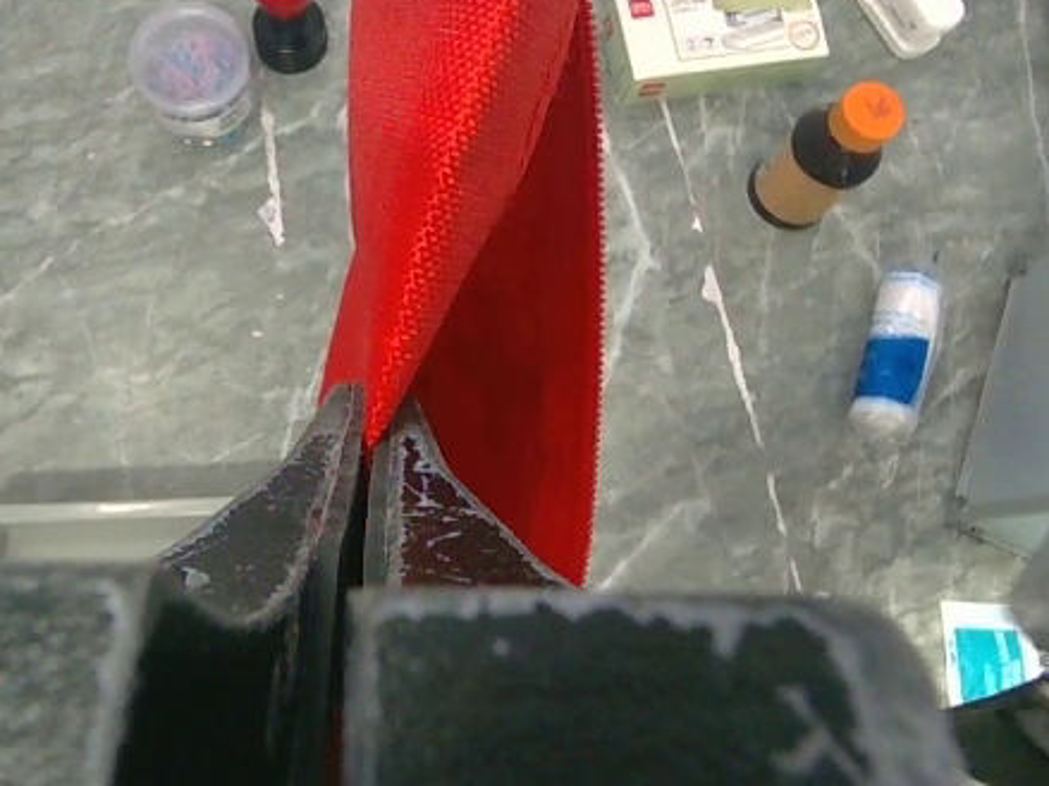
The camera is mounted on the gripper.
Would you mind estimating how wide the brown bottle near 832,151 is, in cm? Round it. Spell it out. Four centimetres.
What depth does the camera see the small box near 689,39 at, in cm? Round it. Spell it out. Fifty centimetres.
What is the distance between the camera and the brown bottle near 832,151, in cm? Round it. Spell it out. Forty-four centimetres.
